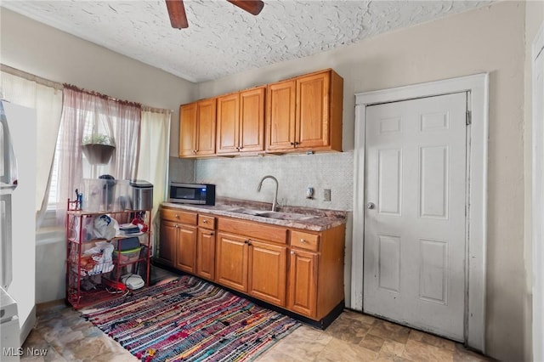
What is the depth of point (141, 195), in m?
2.922
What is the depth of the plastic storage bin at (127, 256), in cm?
289.3
